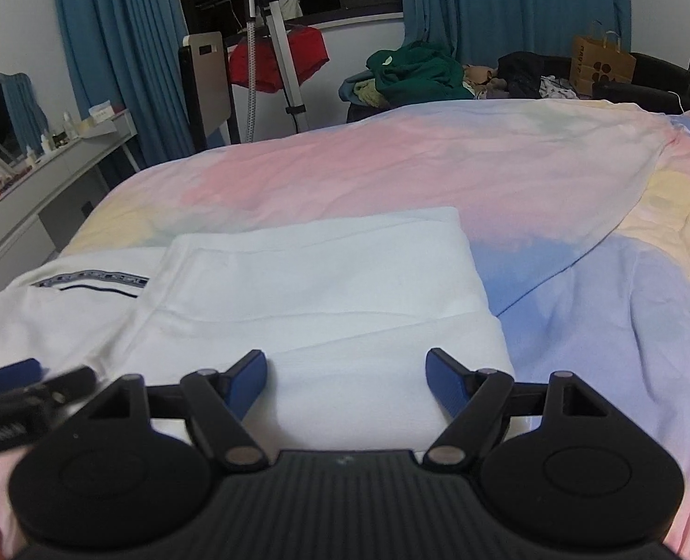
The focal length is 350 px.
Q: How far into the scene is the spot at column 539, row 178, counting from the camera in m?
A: ~0.392 metres.
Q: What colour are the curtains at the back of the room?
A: The curtains are blue.
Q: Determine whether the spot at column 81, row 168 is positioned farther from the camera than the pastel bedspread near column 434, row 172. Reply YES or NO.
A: YES.
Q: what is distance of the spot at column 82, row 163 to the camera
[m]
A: ~1.285 metres.
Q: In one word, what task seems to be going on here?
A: Folding
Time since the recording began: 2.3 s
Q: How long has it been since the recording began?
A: It has been 2.3 s since the recording began.
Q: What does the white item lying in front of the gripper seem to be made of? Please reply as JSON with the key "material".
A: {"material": "fabric"}
